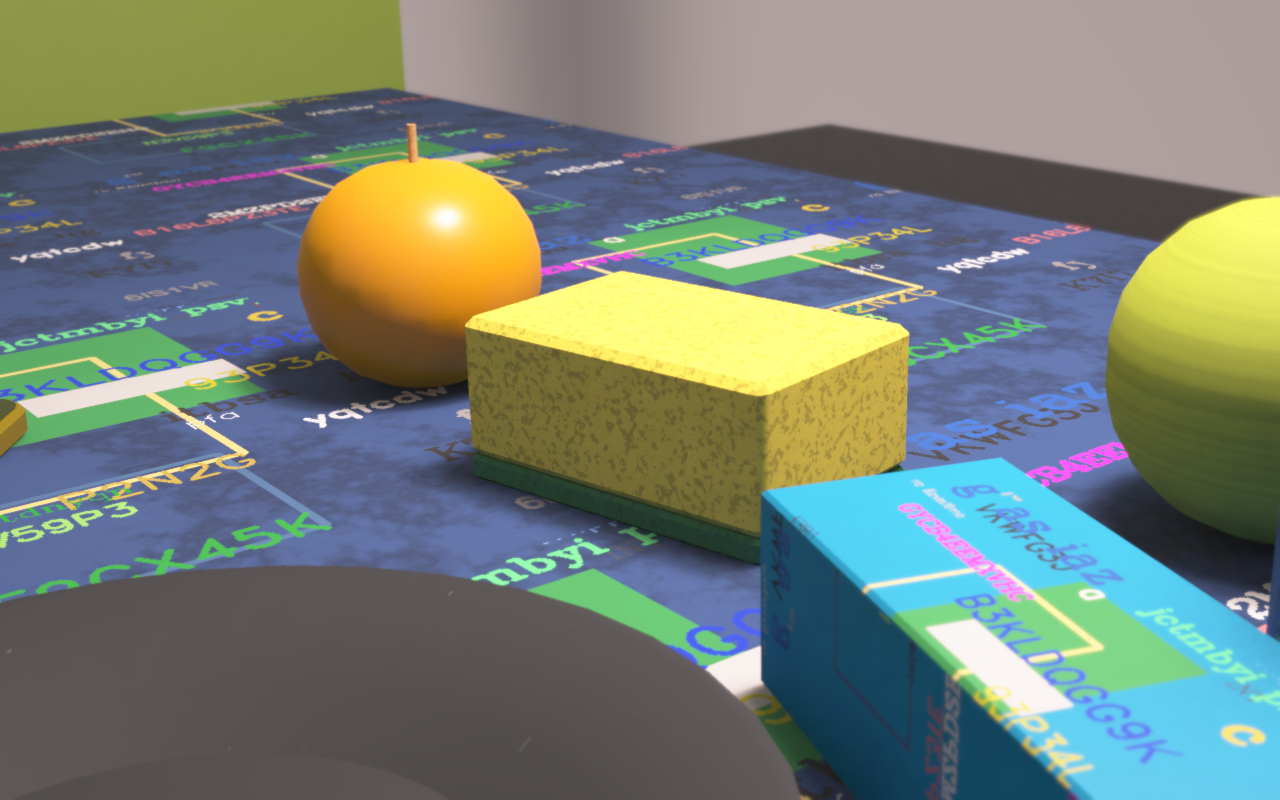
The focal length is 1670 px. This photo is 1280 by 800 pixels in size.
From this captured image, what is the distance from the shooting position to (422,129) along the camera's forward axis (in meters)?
0.88

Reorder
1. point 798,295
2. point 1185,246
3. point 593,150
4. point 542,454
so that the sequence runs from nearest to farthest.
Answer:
point 1185,246
point 542,454
point 798,295
point 593,150

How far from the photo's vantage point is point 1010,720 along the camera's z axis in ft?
0.69

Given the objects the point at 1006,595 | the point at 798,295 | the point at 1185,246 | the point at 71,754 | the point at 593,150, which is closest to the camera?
the point at 1006,595

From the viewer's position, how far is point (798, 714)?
0.920 feet

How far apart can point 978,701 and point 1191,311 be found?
0.456ft

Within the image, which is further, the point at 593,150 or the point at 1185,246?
the point at 593,150

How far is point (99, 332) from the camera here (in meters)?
0.52

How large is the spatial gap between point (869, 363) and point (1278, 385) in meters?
0.08

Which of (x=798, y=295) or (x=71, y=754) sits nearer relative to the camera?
(x=71, y=754)

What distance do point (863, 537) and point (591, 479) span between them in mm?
115

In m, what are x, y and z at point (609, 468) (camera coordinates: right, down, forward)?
(-0.007, 0.015, 0.365)

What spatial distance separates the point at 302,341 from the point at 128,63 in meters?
0.49

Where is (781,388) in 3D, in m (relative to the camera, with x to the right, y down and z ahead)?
(0.028, -0.002, 0.336)

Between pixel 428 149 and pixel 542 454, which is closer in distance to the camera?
pixel 542 454

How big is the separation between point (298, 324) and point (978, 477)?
0.29m

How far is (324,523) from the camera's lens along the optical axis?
37.2cm

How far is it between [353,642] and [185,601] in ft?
0.11

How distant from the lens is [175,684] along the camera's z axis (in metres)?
0.28

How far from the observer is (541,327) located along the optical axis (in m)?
0.38

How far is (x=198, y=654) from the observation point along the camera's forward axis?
0.28m

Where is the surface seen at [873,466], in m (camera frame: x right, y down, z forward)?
(0.052, 0.015, 0.369)

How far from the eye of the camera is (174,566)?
0.35 metres
